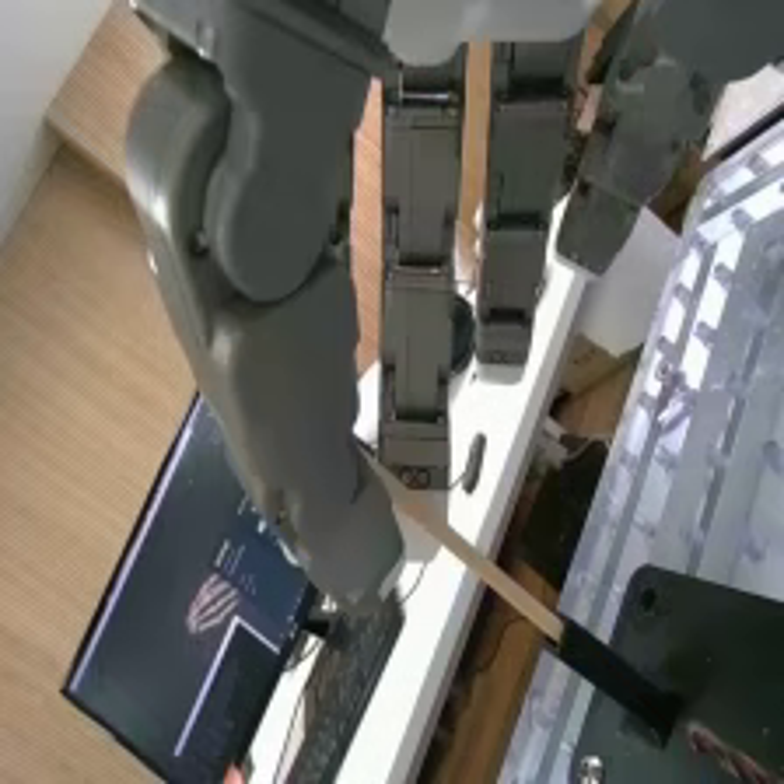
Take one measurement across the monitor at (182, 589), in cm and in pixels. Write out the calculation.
Actual span ≈ 32.3 cm
Edges: (121, 562), (293, 640)
Apparent span = sqrt((293 - 121)^2 + (640 - 562)^2) = 189 px
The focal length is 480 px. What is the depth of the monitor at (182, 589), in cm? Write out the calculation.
Distance = focal length * actual span / apparent span = 480 * 32.3 / 189 = 82.0 cm
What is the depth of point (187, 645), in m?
0.833
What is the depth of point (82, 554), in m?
2.357
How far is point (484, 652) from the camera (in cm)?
188.6
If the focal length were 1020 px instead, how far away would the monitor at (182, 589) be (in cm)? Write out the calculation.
Distance = focal length * actual span / apparent span = 1020 * 32.3 / 189 = 174.3 cm
